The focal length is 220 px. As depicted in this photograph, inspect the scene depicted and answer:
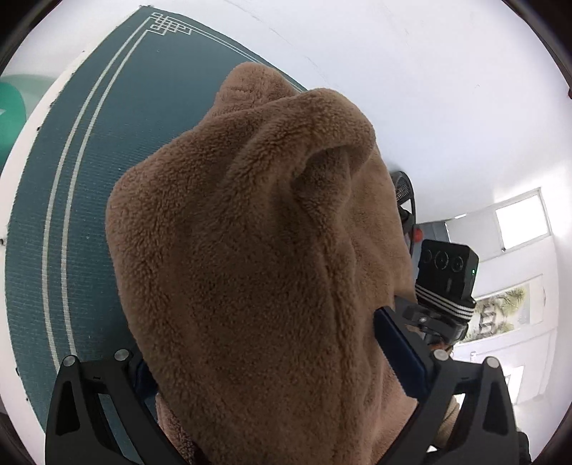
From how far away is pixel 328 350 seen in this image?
0.074m

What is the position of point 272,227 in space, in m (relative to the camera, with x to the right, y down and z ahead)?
(-0.004, -0.005, 0.078)

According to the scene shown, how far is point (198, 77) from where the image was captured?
15.7 cm

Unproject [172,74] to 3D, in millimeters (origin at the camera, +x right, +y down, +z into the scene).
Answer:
(-99, -149, 134)

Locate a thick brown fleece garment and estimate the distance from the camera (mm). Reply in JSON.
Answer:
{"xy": [257, 229], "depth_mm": 75}

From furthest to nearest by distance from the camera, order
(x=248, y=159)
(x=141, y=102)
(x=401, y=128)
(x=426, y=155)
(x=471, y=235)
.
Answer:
(x=471, y=235)
(x=426, y=155)
(x=401, y=128)
(x=141, y=102)
(x=248, y=159)

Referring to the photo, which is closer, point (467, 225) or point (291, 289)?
point (291, 289)

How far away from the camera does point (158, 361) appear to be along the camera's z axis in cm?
5.4

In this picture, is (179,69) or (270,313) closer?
(270,313)

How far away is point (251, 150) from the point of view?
7.0 cm

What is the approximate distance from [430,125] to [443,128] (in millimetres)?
68

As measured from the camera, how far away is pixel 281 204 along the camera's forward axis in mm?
80

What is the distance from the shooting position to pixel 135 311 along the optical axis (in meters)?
0.054

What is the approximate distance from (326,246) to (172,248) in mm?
54

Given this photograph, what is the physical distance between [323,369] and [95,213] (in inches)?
5.06

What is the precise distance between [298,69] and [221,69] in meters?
0.187

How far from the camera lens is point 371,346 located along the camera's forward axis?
9.6cm

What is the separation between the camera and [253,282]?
2.93 inches

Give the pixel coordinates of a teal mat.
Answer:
(72, 179)
